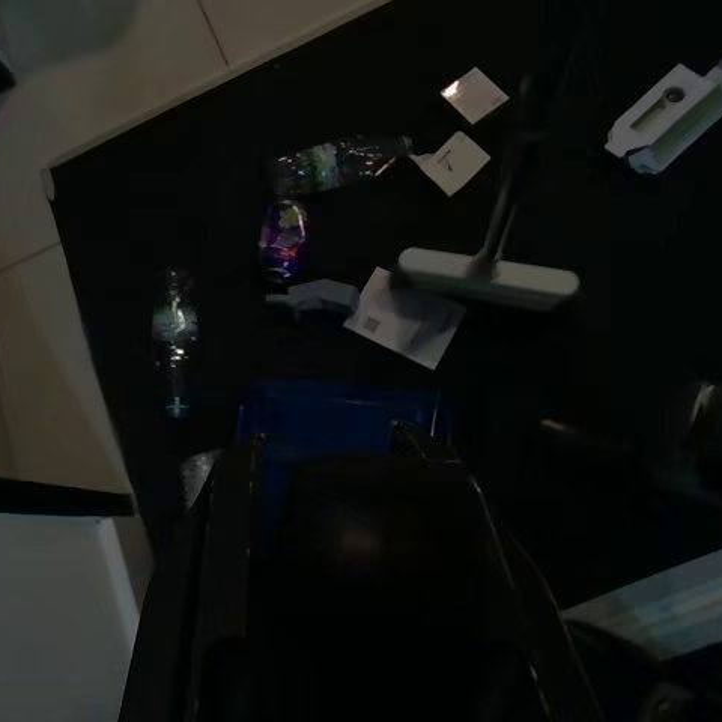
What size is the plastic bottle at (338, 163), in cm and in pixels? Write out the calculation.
Physical span ~ 18.3 cm
Opposite edges: (272, 180), (410, 145)
Span in pixels = sqrt((410 - 272)**2 + (180 - 145)**2) = 142 px
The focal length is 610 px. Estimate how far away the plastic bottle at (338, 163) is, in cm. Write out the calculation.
Distance = focal length * physical span / span in pixels = 610 * 18.3 / 142 = 78.6 cm
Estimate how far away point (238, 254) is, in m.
0.797
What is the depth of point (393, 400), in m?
0.696
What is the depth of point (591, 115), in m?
0.746
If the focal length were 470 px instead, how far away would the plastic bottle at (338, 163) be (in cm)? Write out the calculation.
Distance = focal length * physical span / span in pixels = 470 * 18.3 / 142 = 60.6 cm
